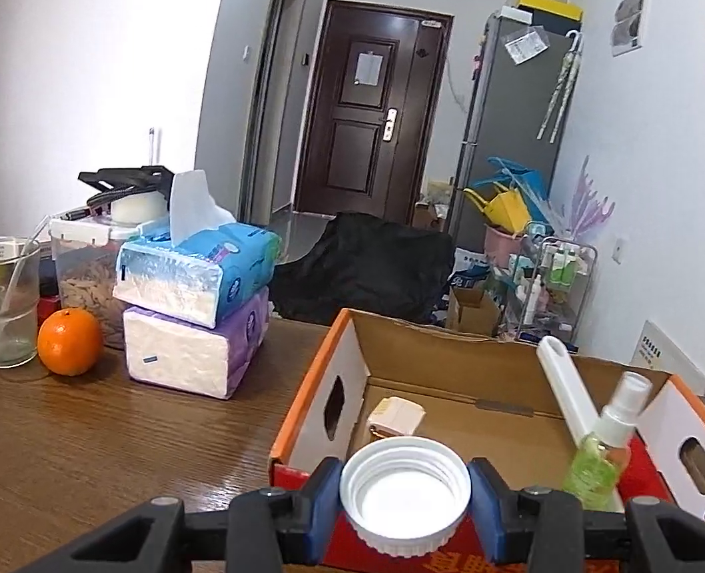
Can you tell how far the white scoop handle @ (x=567, y=387) is from the camera in millimeters? Format: JSON

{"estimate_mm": 364}

What depth does the camera see pixel (x=247, y=188) at in millimeters? Format: JSON

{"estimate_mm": 3664}

From where this photo was taken, how far away is the green spray bottle @ (x=600, y=457) in millimeters? Format: JSON

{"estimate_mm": 250}

Would you say pixel (x=256, y=137) or the white screw lid @ (x=405, y=497) is farther from the camera? Format: JSON

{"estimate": "pixel (x=256, y=137)"}

I want to know how far the brown wooden table @ (x=44, y=437) is from the camera. [millimeters] Format: JSON

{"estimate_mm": 317}

the depth at pixel (x=86, y=21) in millimeters? Format: JSON

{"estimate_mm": 2384}

